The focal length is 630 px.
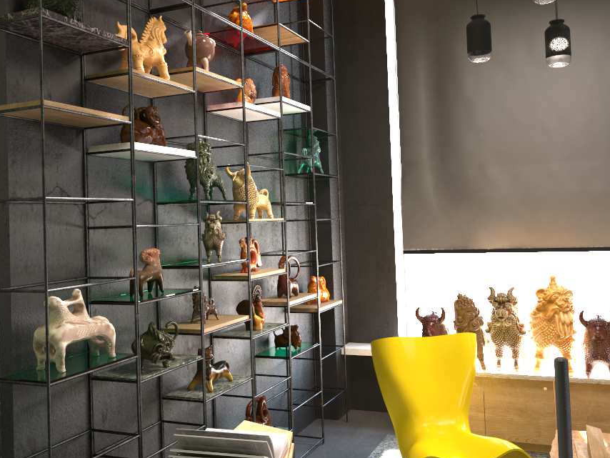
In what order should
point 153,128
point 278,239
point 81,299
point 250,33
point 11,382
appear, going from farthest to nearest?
point 278,239 → point 250,33 → point 153,128 → point 81,299 → point 11,382

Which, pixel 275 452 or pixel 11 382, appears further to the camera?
pixel 275 452

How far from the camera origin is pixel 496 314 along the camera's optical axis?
421 cm

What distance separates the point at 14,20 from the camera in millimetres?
2356

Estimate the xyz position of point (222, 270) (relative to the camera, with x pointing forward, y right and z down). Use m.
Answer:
(3.92, -0.51, 0.25)

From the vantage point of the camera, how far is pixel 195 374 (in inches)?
143

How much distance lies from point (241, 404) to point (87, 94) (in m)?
2.19

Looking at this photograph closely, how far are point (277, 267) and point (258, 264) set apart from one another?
0.58 metres

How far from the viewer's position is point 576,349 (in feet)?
15.6

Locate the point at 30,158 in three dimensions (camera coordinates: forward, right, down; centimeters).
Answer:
(260, -112, -29)

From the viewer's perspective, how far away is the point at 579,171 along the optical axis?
460cm

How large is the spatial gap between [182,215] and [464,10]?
2875mm

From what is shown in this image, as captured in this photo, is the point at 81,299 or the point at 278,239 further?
the point at 278,239

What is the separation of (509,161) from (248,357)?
2449 mm

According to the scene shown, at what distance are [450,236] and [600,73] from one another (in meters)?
1.64

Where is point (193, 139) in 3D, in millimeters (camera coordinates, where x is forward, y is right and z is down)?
(3670, -645, -519)

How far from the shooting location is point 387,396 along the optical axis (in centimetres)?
380

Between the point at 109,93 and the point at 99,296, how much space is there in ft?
3.16

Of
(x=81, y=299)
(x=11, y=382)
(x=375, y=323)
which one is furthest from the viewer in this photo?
(x=375, y=323)

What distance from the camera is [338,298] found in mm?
5208

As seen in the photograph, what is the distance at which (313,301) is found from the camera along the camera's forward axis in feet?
15.8

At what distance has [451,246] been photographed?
5.02 meters

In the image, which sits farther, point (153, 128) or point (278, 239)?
point (278, 239)
